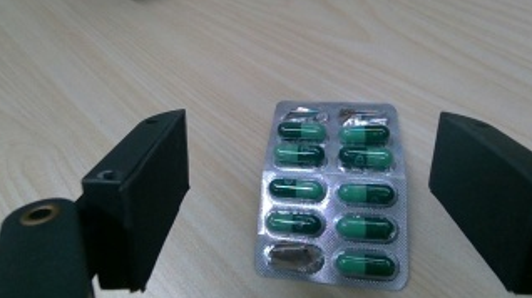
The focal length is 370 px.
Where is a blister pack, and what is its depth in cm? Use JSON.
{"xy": [332, 223], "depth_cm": 13.4}
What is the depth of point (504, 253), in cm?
7.2
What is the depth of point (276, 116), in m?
0.169
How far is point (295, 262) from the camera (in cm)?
13.2
